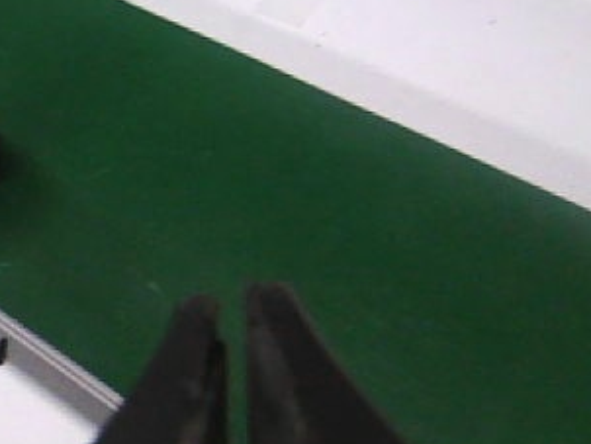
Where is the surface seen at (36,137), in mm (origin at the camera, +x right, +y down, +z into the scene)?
(-106, -34, 386)

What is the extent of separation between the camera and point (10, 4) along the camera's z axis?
430mm

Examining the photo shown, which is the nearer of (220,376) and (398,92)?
(220,376)

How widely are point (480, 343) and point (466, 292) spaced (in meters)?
0.018

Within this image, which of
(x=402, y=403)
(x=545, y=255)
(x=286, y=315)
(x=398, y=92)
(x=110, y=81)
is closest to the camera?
(x=286, y=315)

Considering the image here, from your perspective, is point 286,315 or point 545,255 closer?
point 286,315

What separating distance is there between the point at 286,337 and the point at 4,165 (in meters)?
0.304

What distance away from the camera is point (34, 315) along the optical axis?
34.1 cm

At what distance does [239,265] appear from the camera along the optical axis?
1.138ft

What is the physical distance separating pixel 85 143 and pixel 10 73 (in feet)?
0.186

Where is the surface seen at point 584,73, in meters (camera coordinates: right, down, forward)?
(0.140, -0.073, 0.475)

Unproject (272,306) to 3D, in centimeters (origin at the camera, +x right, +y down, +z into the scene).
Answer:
(-0.3, 0.9, 10.8)

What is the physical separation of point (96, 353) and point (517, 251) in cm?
14.7

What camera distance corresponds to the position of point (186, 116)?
1.266 feet

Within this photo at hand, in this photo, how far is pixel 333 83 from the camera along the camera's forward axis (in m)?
0.482

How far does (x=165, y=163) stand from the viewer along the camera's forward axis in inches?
14.72

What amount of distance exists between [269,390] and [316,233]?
0.261 m

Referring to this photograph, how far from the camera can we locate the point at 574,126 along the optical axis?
458 mm

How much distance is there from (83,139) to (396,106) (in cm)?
16.3

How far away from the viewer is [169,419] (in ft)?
0.277

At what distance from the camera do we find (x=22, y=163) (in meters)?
0.379

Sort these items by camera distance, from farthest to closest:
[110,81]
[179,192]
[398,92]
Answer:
[398,92] > [110,81] > [179,192]

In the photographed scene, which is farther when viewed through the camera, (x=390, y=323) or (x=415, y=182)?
(x=415, y=182)
